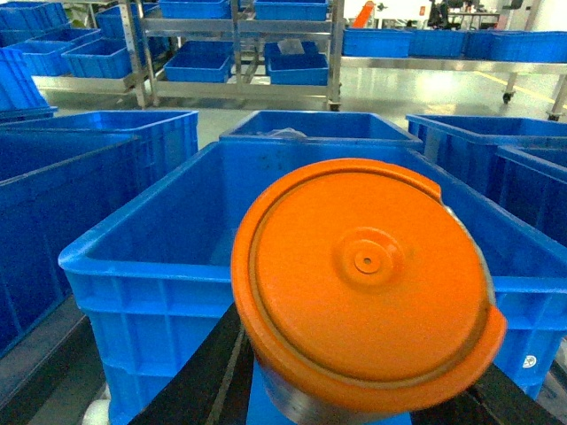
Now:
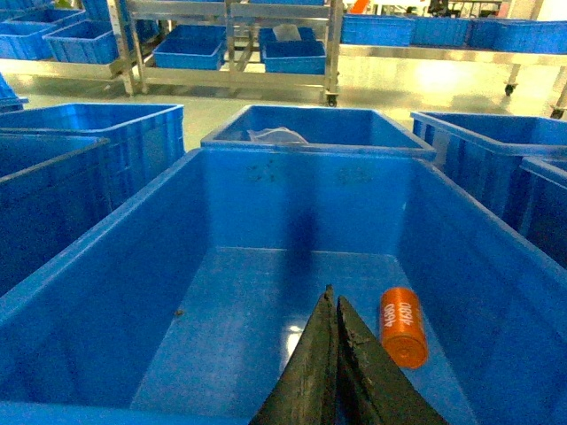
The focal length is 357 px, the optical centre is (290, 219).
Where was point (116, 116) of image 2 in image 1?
[137, 121]
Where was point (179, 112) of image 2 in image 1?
[194, 117]
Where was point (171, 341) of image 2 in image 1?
hidden
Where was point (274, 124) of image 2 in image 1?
[281, 126]
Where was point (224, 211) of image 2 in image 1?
[239, 195]
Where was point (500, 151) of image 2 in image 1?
[479, 142]
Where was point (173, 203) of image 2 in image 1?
[200, 180]
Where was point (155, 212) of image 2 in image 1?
[188, 184]
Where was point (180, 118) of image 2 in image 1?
[195, 122]
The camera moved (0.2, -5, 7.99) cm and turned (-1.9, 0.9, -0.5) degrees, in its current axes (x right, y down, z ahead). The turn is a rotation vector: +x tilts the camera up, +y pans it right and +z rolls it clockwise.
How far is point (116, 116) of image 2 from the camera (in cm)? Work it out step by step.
Same point in image 1: (137, 121)
Lens distortion: small
Without the rotation = (137, 121) rotated by (1.9, -0.9, 0.5) degrees = (130, 106)
Disparity in x = 130 - 116 = 14 px
Pixels from centre = 130 - 290 = -160 px
Depth = (focal length * move right - pixels from centre * move ahead) / disparity = (357 * 0.2 - (-160) * 7.99) / 14 = (71.4 - (-1278.4)) / 14 = 1349.8 / 14 = 96.4 cm
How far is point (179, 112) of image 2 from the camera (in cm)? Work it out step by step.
Same point in image 1: (194, 117)
Lens distortion: small
Without the rotation = (194, 117) rotated by (1.9, -0.9, 0.5) degrees = (188, 103)
Disparity in x = 188 - 179 = 9 px, too small to triangulate
Depth by eye ≈ 91.1 cm
